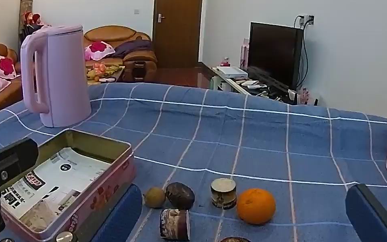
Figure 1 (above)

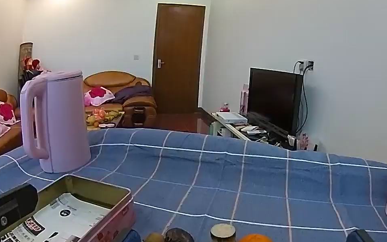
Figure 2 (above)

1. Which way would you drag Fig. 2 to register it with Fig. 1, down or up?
Up
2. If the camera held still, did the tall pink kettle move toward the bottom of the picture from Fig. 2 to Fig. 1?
No
